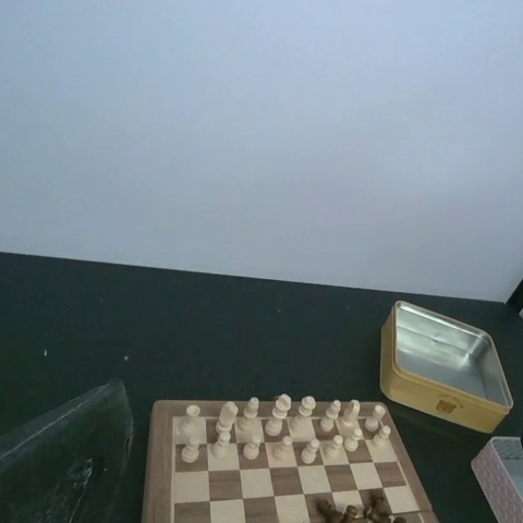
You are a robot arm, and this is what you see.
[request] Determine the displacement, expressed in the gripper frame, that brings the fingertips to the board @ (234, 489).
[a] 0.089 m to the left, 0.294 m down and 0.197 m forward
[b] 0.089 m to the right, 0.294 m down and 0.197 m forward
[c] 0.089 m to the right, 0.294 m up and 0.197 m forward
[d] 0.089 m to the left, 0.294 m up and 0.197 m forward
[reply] [a]
